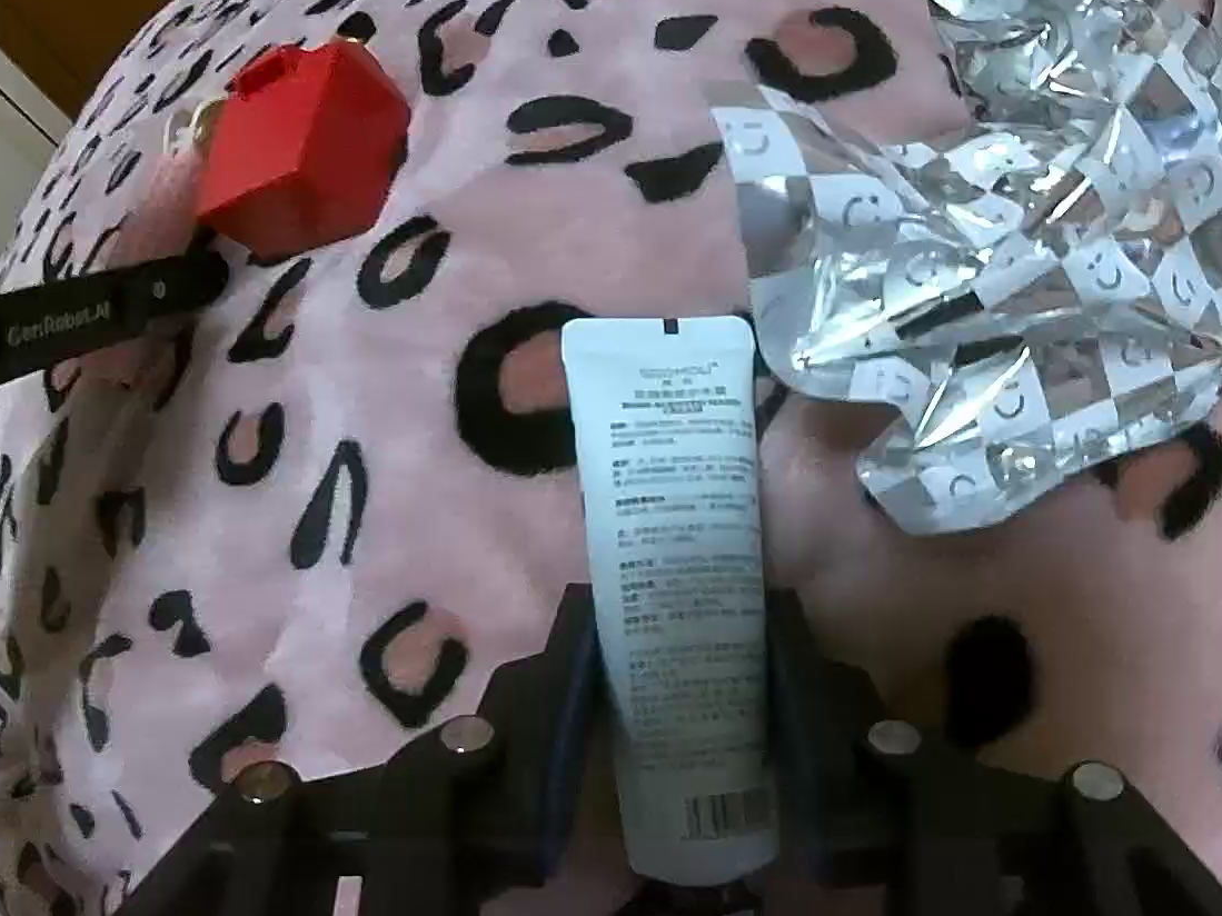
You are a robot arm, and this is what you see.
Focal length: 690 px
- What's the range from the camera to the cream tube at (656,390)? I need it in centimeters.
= 11.9
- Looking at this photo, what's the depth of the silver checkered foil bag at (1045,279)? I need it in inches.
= 3.3
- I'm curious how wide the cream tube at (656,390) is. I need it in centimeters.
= 2.7
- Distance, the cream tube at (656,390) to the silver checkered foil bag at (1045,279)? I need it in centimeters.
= 6.6
